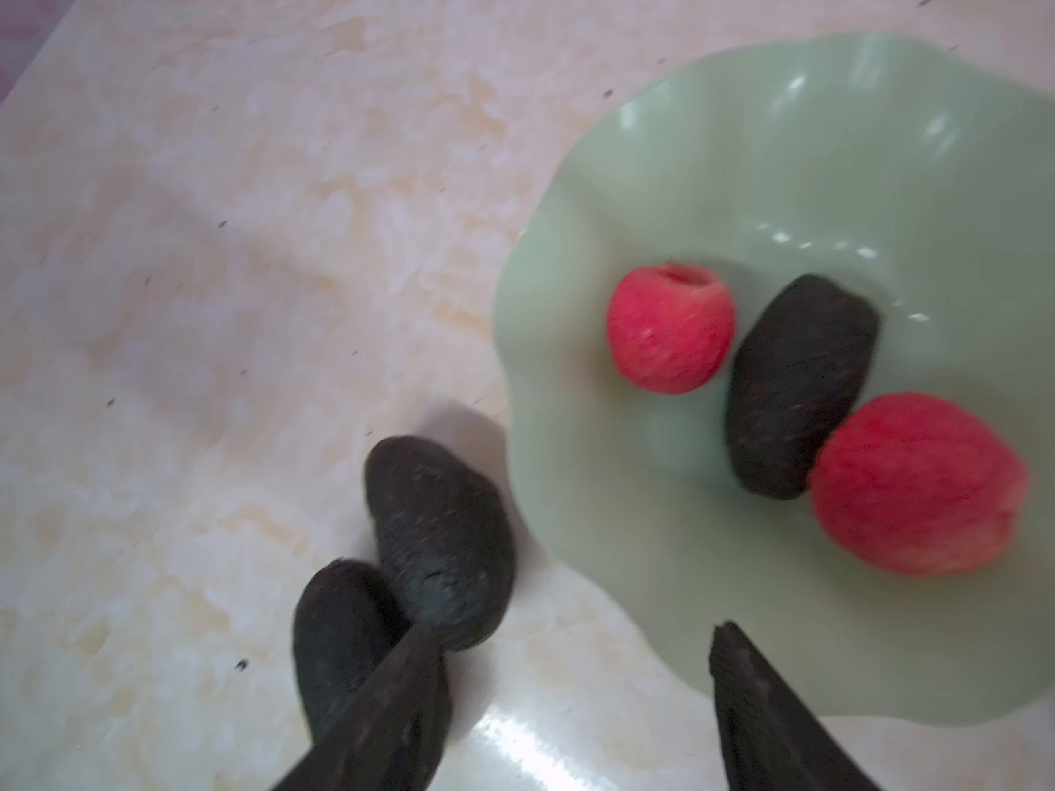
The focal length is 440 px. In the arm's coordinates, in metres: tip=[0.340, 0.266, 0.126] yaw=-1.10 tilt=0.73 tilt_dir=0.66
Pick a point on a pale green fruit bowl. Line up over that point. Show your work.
Pale green fruit bowl: at (848, 157)
Where the gripper would land: (606, 576)
Gap right in the image ≈ 0.109 m
Gap up in the image ≈ 0.161 m
Image right, in the arm's axes = (cos(yaw), sin(yaw)) = (cos(-1.10), sin(-1.10)) = (0.454, -0.891)
Image up, in the arm's axes = (-sin(yaw), cos(yaw)) = (0.891, 0.454)
Move = gap right × image right + gap up × image up = 0.109 × (0.454, -0.891) + 0.161 × (0.891, 0.454) = (0.193, -0.024) m
Goal = tip + move = (0.340, 0.266) + (0.193, -0.024) = (0.533, 0.242) m
Distance to move = √(0.193² + (-0.024)²) = 0.194 m
Already lined up (within 0.02 m)? 0.194 ≥ 0.02, so no
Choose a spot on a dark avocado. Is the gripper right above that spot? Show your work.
Dark avocado: at (804, 355)
Where the gripper would land: (606, 576)
Gap right in the image ≈ 0.079 m
Gap up in the image ≈ 0.079 m
Image right, in the arm's axes = (cos(yaw), sin(yaw)) = (cos(-1.10), sin(-1.10)) = (0.454, -0.891)
Image up, in the arm's axes = (-sin(yaw), cos(yaw)) = (0.891, 0.454)
Move = gap right × image right + gap up × image up = 0.079 × (0.454, -0.891) + 0.079 × (0.891, 0.454) = (0.106, -0.035) m
Goal = tip + move = (0.340, 0.266) + (0.106, -0.035) = (0.446, 0.231) m
Distance to move = √(0.106² + (-0.035)²) = 0.112 m
Lined up (within 0.02 m)? 0.112 ≥ 0.02, so no
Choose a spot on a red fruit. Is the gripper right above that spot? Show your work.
Red fruit: at (918, 482)
Where the gripper would land: (606, 576)
Gap right in the image ≈ 0.103 m
Gap up in the image ≈ 0.034 m
Image right, in the arm's axes = (cos(yaw), sin(yaw)) = (cos(-1.10), sin(-1.10)) = (0.454, -0.891)
Image up, in the arm's axes = (-sin(yaw), cos(yaw)) = (0.891, 0.454)
Move = gap right × image right + gap up × image up = 0.103 × (0.454, -0.891) + 0.034 × (0.891, 0.454) = (0.077, -0.076) m
Goal = tip + move = (0.340, 0.266) + (0.077, -0.076) = (0.417, 0.190) m
Distance to move = √(0.077² + (-0.076)²) = 0.108 m
Lined up (within 0.02 m)? 0.108 ≥ 0.02, so no
